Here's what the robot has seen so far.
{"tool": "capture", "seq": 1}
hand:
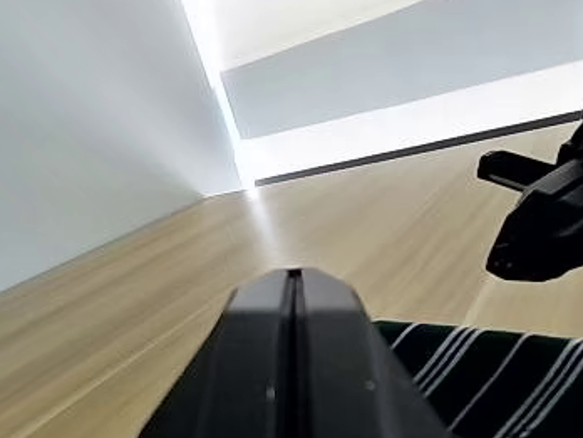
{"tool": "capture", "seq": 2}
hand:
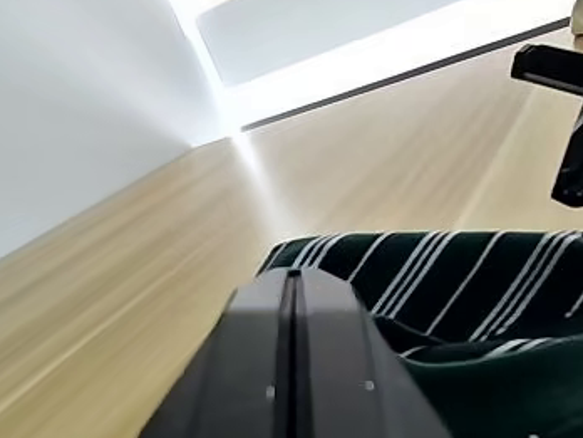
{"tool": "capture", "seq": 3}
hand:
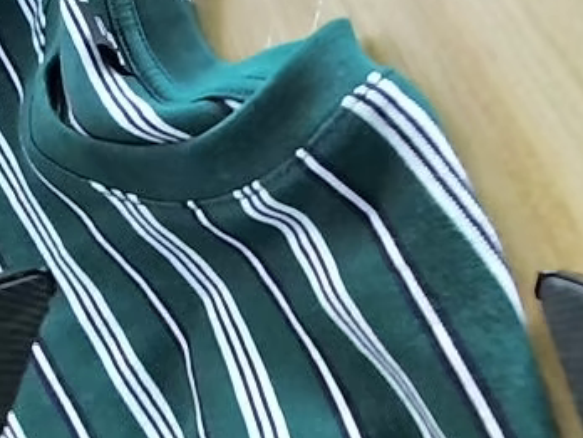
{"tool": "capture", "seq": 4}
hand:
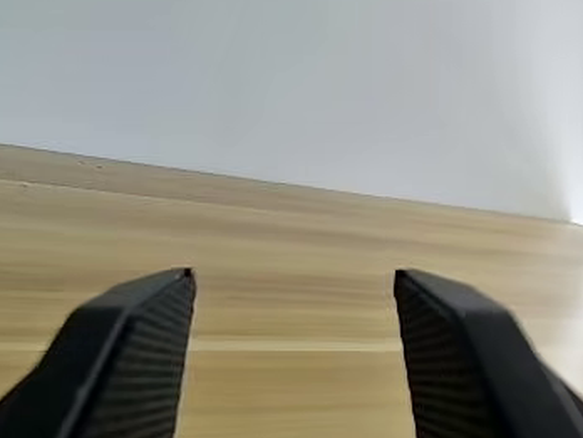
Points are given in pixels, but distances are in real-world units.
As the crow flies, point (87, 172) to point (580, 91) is 79 centimeters.
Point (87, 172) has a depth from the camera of 59 centimeters.
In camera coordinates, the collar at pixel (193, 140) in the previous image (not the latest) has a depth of 14 centimeters.
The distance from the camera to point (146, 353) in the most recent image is 8 centimeters.
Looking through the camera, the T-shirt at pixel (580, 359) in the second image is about 14 centimeters away.
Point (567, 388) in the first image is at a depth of 21 centimeters.
